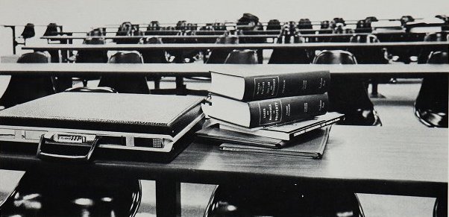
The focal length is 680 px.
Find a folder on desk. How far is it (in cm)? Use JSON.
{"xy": [292, 148], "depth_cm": 152.9}
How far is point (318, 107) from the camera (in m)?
1.667
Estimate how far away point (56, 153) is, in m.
1.487
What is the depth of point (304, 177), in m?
1.382
